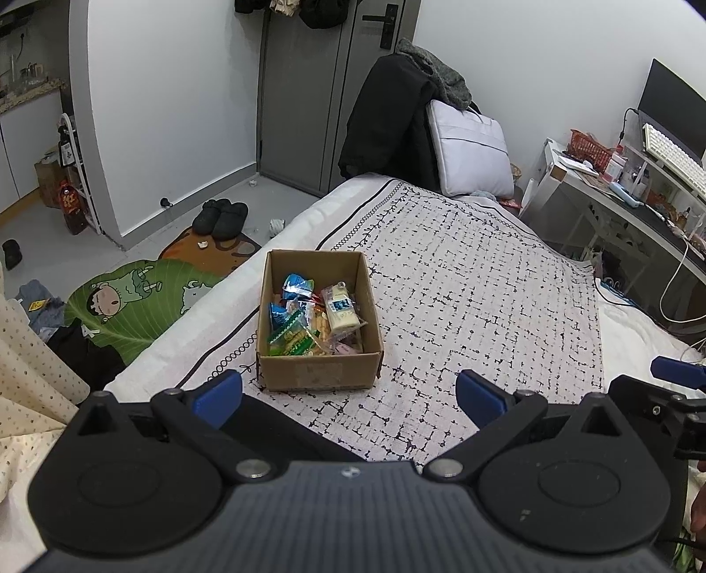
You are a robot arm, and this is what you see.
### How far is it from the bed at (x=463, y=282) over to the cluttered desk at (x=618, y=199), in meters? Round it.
around 0.54 meters

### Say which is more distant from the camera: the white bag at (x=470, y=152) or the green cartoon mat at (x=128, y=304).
the green cartoon mat

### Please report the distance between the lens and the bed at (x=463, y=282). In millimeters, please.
around 637 millimeters

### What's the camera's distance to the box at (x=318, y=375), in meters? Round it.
around 0.41 meters

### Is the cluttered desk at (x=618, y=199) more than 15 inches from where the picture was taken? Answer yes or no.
yes

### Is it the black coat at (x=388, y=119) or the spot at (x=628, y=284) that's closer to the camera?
the black coat at (x=388, y=119)

